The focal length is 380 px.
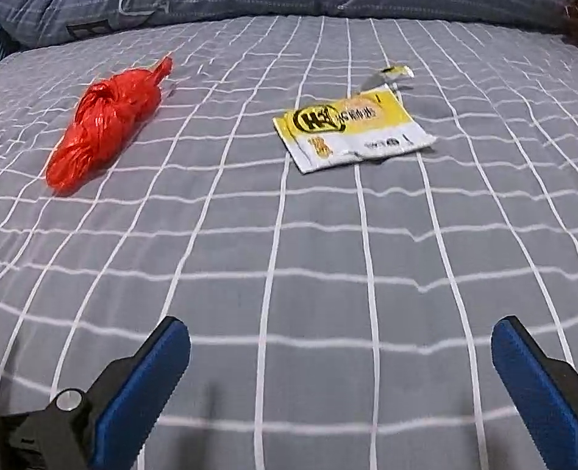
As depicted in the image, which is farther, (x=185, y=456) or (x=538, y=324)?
(x=538, y=324)

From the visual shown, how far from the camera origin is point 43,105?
437 millimetres

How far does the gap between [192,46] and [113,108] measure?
0.36m

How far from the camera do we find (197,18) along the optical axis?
2.402 feet

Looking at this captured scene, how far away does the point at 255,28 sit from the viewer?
0.64 meters

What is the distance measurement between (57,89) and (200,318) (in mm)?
541

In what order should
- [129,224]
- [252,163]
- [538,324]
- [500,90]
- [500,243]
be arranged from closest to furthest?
[538,324], [500,243], [129,224], [252,163], [500,90]

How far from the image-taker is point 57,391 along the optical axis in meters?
0.14

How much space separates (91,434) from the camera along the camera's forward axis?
0.06 meters

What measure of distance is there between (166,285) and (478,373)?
155 millimetres

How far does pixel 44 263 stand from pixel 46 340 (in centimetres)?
6.7

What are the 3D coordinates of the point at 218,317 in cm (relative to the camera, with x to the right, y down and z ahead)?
(-3.3, 3.7, 16.6)

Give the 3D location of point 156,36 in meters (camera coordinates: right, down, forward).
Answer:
(-0.295, -0.412, 0.686)

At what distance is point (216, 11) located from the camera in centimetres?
71.1

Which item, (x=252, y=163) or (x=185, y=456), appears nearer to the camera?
(x=185, y=456)

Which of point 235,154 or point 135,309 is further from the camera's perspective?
point 235,154

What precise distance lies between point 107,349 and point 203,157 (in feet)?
0.55

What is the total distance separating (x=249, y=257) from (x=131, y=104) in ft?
0.67

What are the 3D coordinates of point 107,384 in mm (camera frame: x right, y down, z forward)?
(-45, 36, 79)

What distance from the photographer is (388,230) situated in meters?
0.21

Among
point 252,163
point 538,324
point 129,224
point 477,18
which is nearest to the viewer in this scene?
point 538,324

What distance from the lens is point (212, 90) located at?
384mm

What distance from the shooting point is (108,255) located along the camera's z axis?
0.21 meters
